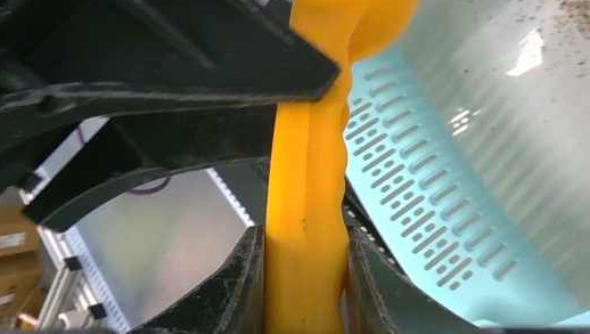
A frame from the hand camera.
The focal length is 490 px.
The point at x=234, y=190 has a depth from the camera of 63 cm.
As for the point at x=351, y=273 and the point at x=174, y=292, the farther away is the point at x=174, y=292.
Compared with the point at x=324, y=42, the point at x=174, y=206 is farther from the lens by 56 cm.
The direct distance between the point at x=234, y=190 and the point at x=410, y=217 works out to 32 cm.
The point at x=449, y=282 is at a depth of 34 cm.
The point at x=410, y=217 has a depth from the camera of 36 cm.
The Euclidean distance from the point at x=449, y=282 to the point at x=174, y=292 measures 50 cm.
